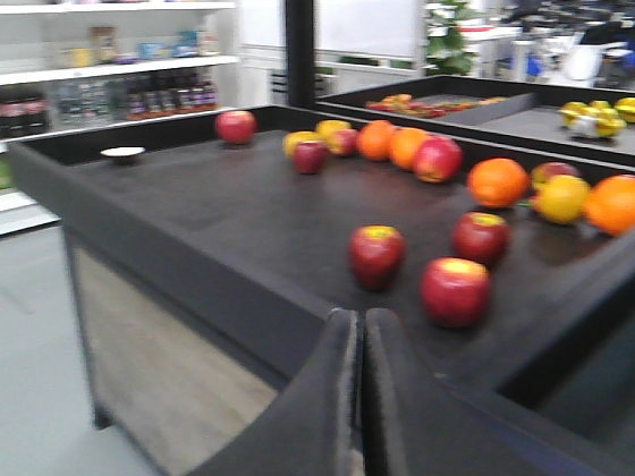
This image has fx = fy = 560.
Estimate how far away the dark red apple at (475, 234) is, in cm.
72.3
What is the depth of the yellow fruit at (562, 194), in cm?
90.7
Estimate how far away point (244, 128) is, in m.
1.465
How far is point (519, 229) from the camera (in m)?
0.917
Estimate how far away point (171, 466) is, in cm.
112.6
